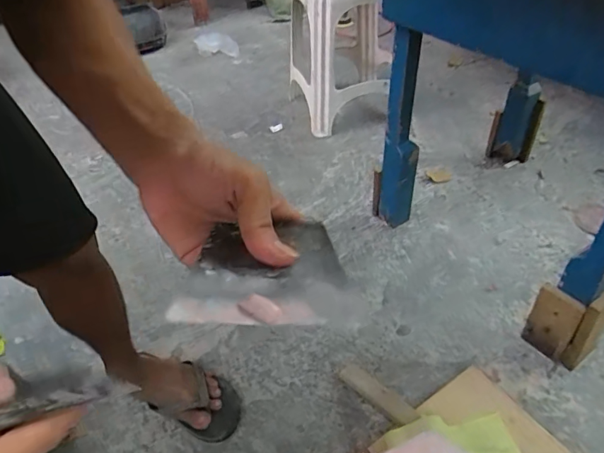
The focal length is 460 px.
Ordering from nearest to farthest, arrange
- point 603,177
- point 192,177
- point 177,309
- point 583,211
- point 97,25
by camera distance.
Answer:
point 177,309 < point 192,177 < point 97,25 < point 583,211 < point 603,177

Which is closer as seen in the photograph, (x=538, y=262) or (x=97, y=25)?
(x=97, y=25)

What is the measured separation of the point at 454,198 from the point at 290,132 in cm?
63.8

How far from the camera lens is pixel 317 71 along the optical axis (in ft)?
4.719

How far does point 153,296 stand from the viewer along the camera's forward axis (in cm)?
108.7

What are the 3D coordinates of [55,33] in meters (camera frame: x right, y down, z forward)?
(-0.199, -0.156, 0.369)

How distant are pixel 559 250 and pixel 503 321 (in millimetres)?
263

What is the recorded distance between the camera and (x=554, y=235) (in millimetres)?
1165

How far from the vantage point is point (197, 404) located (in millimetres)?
841

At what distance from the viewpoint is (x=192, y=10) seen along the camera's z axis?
7.950 ft

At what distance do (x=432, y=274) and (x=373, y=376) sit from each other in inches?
12.37

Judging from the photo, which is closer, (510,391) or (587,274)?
(587,274)

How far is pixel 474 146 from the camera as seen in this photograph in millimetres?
1500

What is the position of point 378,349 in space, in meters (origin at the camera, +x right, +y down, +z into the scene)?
(0.158, 0.252, 0.938)

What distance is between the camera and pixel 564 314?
2.713 ft

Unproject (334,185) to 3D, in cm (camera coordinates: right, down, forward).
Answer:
(10.0, -12.5, 138.2)

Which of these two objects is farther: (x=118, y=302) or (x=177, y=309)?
(x=118, y=302)

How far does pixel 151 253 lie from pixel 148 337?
266mm

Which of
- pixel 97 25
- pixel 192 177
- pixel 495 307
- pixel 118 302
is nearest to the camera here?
pixel 192 177

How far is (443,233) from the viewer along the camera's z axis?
117.3 centimetres

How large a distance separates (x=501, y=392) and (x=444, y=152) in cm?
85.9

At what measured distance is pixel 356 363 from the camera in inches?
35.84

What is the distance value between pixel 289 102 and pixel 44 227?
1298 millimetres
